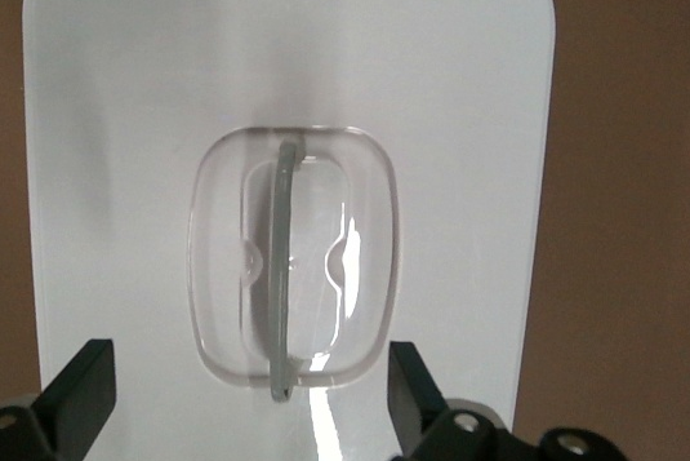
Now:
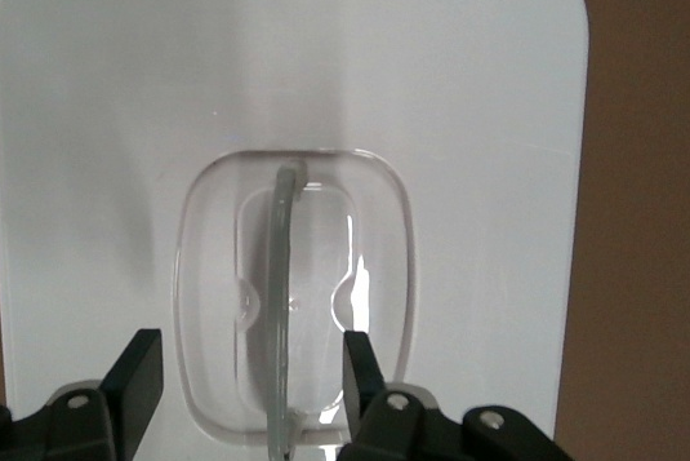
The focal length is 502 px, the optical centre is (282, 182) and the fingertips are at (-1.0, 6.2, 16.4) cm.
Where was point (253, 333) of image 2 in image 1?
[256, 288]
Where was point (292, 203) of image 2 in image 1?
[292, 174]
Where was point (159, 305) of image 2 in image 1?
[174, 263]
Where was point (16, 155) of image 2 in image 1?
[49, 132]
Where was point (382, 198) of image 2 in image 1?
[371, 170]
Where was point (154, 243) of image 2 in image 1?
[170, 209]
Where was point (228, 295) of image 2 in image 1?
[235, 254]
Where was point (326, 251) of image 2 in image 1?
[322, 216]
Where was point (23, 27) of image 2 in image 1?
[56, 17]
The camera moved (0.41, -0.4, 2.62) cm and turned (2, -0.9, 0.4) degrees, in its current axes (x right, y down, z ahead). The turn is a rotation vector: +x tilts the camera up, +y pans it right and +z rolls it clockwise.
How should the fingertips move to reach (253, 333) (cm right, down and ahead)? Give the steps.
Same point in image 1: (256, 288)
Lens distortion: small
Without the rotation = (256, 288) rotated by (-2, 0.9, -0.4) degrees = (265, 307)
Shift in y = 307 - 333 = -26 px
Pixels from centre = 307 - 182 = 125 px
Depth = (focal length · move down - pixels from centre · move ahead) / shift = (502 · (-0.4) - 125 · 2.62) / (-26) = (-200.8 - 327.5) / (-26) = -528.3 / (-26) = 20.3 cm
Right of the camera = (x - centre x) · depth / focal length = (253 - 282) · 20.3 / 502 = -1.2 cm
Down from the camera = (y - centre y) · depth / focal length = (333 - 182) · 20.3 / 502 = 6.1 cm
Offset = (right, down, depth) - fingertips = (-1.2, 6.1, 20.3) - (-1.0, 6.2, 16.4) = (-0.2, -0.1, 3.9) cm
Between the fingers? no
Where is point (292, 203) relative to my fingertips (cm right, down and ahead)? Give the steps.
Same point in image 1: (292, 174)
Lens distortion: small
Without the rotation = (292, 174) rotated by (-2, 0.9, -0.4) degrees = (300, 191)
Shift in y = 191 - 203 = -12 px
Pixels from centre = 191 - 182 = 9 px
Depth = (focal length · move down - pixels from centre · move ahead) / shift = (502 · (-0.4) - 9 · 2.62) / (-12) = (-200.8 - 23.58) / (-12) = -224.38 / (-12) = 18.7 cm
Right of the camera = (x - centre x) · depth / focal length = (292 - 282) · 18.7 / 502 = 0.4 cm
Down from the camera = (y - centre y) · depth / focal length = (203 - 182) · 18.7 / 502 = 0.8 cm
Offset = (right, down, depth) - fingertips = (0.4, 0.8, 18.7) - (-1.0, 6.2, 16.4) = (1.4, -5.4, 2.3) cm
Between the fingers? no
